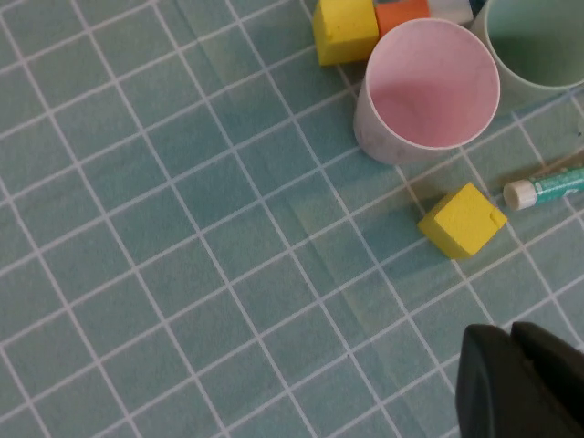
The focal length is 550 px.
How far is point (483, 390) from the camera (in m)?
0.095
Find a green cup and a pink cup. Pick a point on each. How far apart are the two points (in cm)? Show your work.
Green cup: pixel (538, 46), depth: about 38.6 cm
Pink cup: pixel (429, 87), depth: about 37.3 cm
Difference across the image: about 8.4 cm
Depth difference = 38.6 - 37.3 = 1.3 cm
Distance = sqrt(difference across the image^2 + depth difference^2) = sqrt(8.4^2 + 1.3^2) = 8.5 cm
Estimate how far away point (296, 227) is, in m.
0.384
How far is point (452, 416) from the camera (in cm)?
37.6
